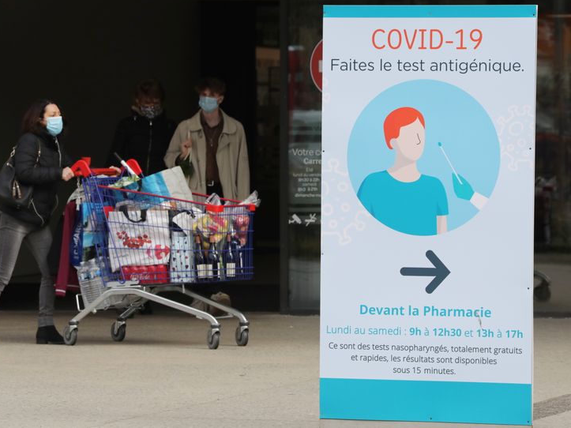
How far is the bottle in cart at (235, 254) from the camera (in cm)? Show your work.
Edges: (236, 232), (232, 277)
True size ≈ 33.9 cm
Apparent size = √((236 − 232)² + (277 − 232)²) = 45 px
Focal length ≈ 2400 px
Distance from the camera = focal length × true size ÷ apparent size = 2400 × 33.9 ÷ 45 = 1808.0 cm
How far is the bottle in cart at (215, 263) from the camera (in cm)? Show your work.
Edges: (215, 242), (219, 279)
True size ≈ 27.6 cm
Apparent size = √((219 − 215)² + (279 − 242)²) = 37 px
Distance from the camera = focal length × true size ÷ apparent size = 2400 × 27.6 ÷ 37 = 1790.3 cm
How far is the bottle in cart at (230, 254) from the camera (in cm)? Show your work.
Edges: (230, 235), (230, 278)
True size ≈ 32.1 cm
Apparent size = 278 − 235 = 43 px
Distance from the camera = focal length × true size ÷ apparent size = 2400 × 32.1 ÷ 43 = 1791.6 cm
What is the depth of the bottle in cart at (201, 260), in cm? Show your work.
Edges: (199, 236), (202, 279)
True size ≈ 31.6 cm
Apparent size = √((202 − 199)² + (279 − 236)²) = 43 px
Distance from the camera = focal length × true size ÷ apparent size = 2400 × 31.6 ÷ 43 = 1763.7 cm
